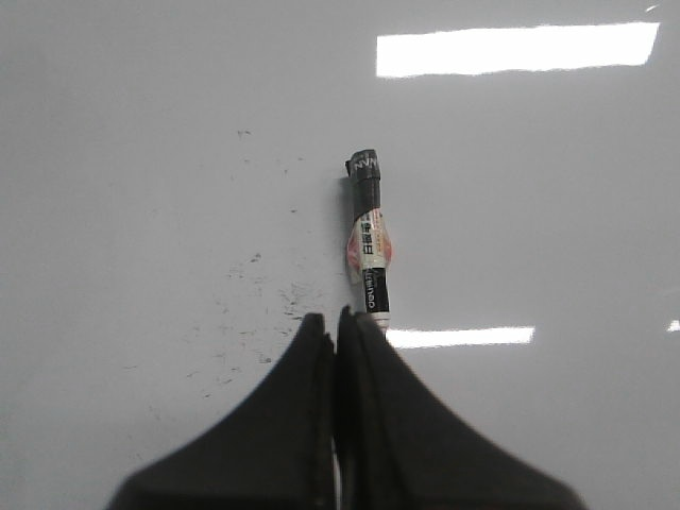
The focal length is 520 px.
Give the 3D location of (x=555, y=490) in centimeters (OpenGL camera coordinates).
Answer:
(2.4, -2.9, -5.9)

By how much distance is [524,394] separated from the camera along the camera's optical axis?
1.090 ft

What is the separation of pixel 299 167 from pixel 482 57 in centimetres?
16.2

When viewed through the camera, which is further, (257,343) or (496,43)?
(496,43)

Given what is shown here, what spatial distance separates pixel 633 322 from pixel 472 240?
116 mm

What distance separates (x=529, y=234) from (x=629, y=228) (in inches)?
2.72

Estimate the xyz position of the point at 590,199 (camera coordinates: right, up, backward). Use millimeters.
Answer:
(174, 23, -367)

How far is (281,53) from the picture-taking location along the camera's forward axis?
39.0cm

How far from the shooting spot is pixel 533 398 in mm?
332

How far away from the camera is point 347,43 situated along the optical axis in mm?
393

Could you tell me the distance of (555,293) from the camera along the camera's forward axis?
0.349 meters

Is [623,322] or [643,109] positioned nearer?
[623,322]

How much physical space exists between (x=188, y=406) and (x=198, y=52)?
24.9cm

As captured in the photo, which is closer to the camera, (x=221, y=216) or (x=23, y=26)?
(x=221, y=216)

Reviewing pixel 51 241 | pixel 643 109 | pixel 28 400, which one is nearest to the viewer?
pixel 28 400

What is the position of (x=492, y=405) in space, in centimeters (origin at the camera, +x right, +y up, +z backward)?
(9.5, -11.0, -33.0)

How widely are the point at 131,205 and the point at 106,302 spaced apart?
0.067 metres

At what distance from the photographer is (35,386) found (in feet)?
1.073

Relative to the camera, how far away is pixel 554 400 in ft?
1.088

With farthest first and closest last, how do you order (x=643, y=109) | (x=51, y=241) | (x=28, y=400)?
(x=643, y=109)
(x=51, y=241)
(x=28, y=400)

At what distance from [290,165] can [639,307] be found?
253mm

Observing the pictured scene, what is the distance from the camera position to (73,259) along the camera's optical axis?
1.140 feet

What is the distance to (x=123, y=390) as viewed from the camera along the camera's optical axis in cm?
32.8
